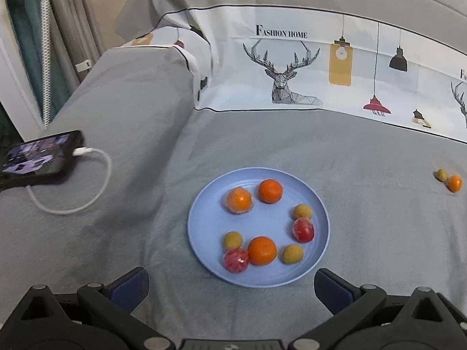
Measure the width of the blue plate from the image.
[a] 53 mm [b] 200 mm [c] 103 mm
b
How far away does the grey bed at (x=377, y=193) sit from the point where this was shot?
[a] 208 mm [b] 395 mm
b
